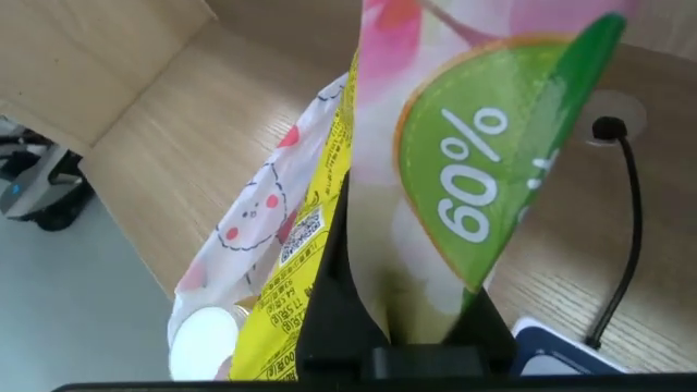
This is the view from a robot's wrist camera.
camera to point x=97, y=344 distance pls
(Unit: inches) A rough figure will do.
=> 50 inches
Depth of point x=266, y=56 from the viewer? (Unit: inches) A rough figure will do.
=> 20 inches
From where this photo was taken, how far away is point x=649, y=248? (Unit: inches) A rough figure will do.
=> 10 inches
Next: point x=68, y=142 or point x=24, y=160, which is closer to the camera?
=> point x=68, y=142
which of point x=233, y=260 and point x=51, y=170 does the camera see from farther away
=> point x=51, y=170
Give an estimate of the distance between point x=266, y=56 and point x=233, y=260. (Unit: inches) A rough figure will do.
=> 13 inches
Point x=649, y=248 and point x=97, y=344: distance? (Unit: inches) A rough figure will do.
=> 63 inches
